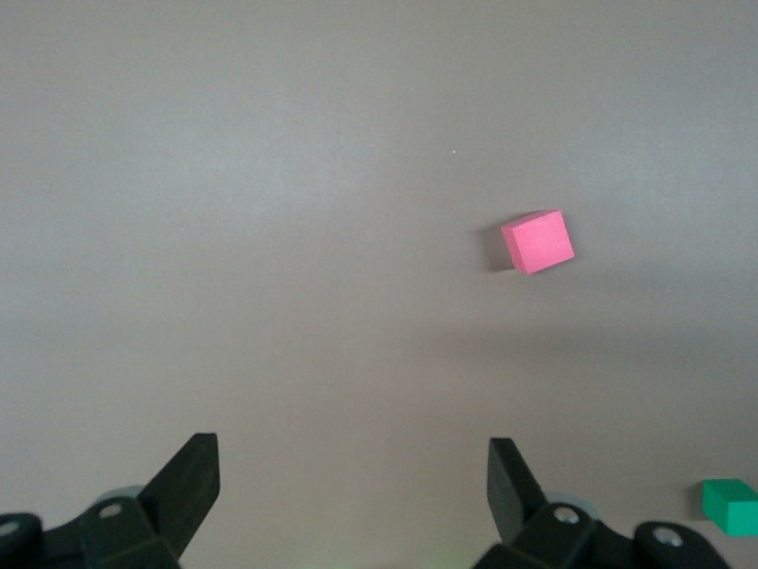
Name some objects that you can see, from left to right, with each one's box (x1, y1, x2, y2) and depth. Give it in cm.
pink cube: [501, 210, 574, 274], 54.0 cm
green cube: [702, 479, 758, 536], 59.9 cm

